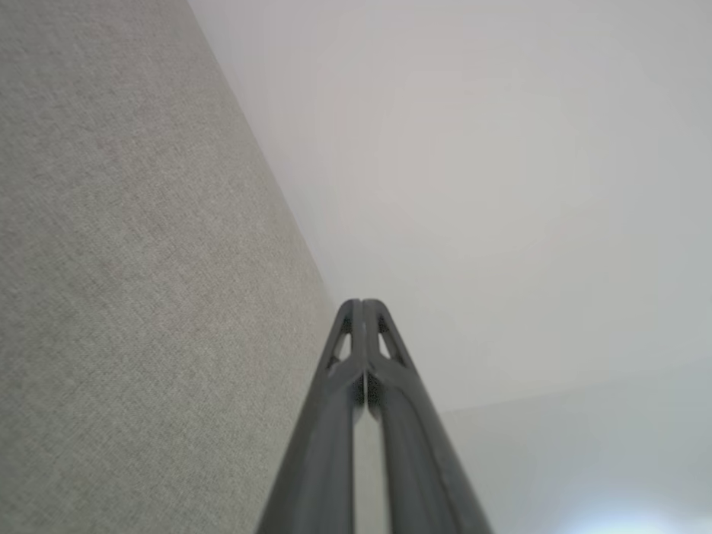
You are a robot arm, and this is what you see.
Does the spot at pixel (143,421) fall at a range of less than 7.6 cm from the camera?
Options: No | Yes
No
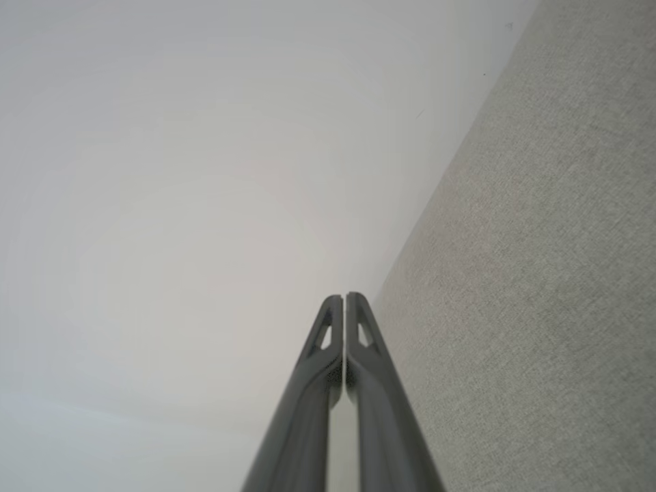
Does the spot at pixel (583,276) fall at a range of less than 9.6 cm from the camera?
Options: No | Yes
No
